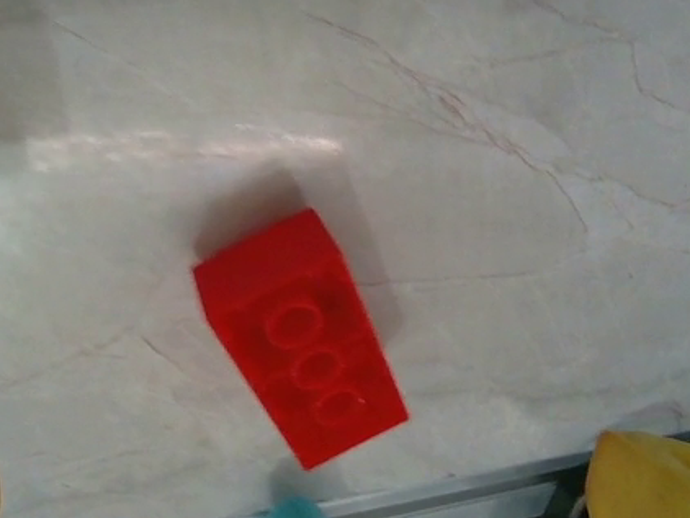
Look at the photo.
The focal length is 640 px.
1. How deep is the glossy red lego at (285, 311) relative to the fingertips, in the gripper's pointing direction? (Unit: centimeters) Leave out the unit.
4.8
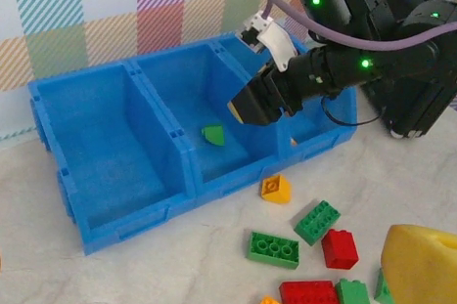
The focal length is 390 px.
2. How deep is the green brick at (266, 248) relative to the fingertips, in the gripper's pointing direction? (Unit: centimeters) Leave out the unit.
29.8
